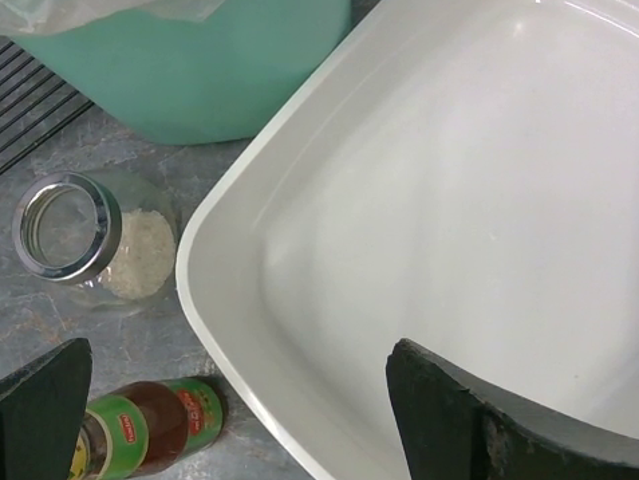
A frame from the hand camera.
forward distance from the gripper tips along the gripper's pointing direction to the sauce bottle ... 34 mm
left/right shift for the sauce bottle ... left: 46 mm
